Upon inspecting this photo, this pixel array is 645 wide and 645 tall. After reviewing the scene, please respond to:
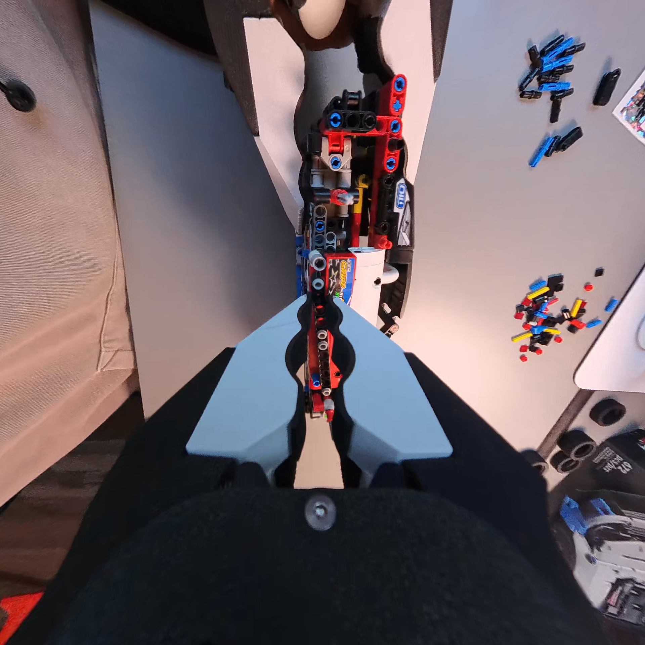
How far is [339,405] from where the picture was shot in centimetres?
7.5

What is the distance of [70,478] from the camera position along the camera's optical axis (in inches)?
50.83

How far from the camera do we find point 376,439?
6.6 cm

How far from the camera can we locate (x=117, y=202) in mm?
228

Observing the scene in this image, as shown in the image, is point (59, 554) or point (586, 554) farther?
point (59, 554)

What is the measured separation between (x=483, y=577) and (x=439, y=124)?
290 millimetres

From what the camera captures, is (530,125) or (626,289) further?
(626,289)

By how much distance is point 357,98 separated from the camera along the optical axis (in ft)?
0.41

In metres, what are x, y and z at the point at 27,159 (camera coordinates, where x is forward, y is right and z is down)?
(0.166, -0.181, -0.100)

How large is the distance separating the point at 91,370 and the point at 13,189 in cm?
15.2

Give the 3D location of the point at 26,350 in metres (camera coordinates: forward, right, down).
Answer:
(0.184, -0.202, 0.019)

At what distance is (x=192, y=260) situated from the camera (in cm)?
25.6

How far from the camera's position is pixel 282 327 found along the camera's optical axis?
10.6cm

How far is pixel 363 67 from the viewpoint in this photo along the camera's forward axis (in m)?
0.15

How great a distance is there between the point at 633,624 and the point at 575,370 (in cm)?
34.4

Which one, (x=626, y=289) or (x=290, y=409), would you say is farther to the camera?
(x=626, y=289)

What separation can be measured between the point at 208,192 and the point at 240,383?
21.3cm
